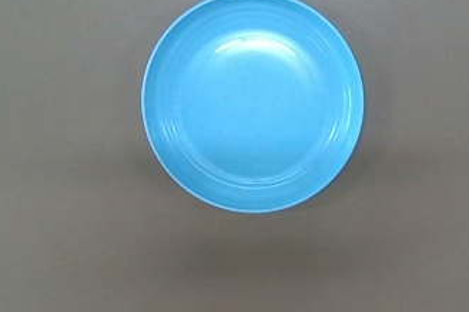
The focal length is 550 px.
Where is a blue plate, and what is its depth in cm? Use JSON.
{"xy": [253, 93], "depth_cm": 50.6}
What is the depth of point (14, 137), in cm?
52.7
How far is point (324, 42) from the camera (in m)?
0.486
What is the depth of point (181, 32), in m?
0.482
